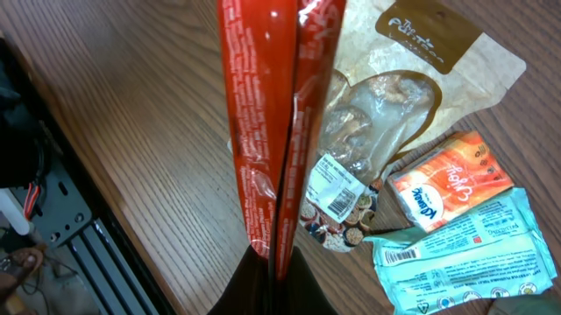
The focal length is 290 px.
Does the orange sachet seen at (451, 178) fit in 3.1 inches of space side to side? yes
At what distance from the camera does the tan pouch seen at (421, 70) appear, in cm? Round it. 22 centimetres
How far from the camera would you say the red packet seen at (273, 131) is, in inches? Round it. 3 inches
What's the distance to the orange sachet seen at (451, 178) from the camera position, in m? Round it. 0.22 metres
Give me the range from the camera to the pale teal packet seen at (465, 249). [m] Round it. 0.22 metres
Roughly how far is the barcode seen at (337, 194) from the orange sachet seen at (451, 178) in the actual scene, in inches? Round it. 3 inches
